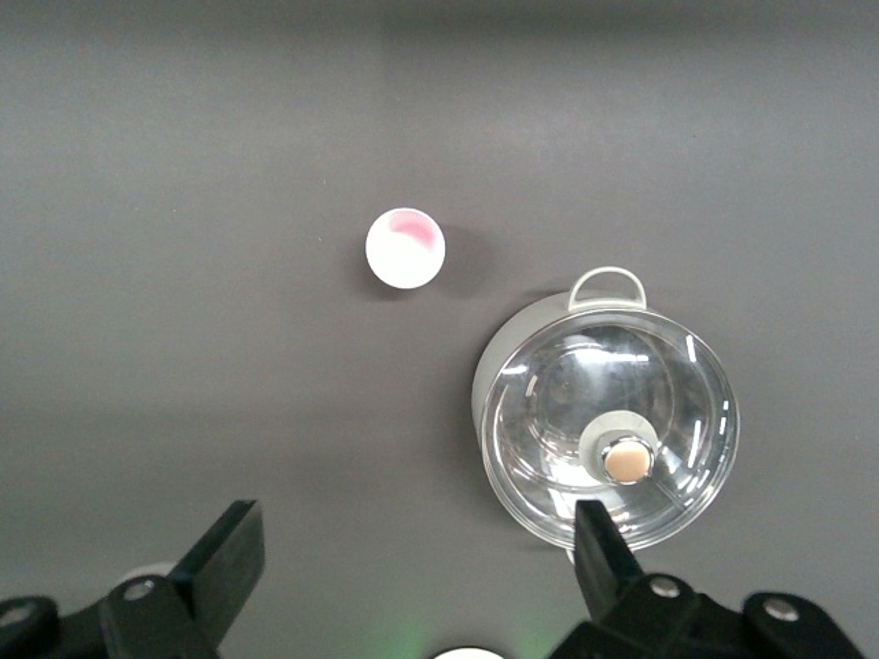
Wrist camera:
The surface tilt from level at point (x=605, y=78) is 0 deg.
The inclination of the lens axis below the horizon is 81 deg.
